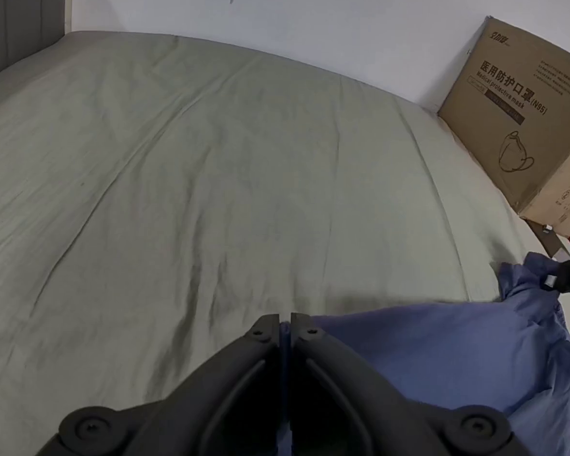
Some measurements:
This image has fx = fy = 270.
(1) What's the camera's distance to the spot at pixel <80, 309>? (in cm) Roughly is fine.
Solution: Looks like 19 cm.
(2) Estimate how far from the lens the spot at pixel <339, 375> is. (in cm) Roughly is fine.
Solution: 7 cm, roughly.
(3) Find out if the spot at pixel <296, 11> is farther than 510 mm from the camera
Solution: yes
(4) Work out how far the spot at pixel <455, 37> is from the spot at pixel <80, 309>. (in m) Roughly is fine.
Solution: Straight line: 1.27 m.
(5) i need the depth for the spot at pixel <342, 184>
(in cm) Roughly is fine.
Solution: The depth is 40 cm.
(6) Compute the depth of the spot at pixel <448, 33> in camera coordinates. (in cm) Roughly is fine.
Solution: Roughly 73 cm from the viewpoint.
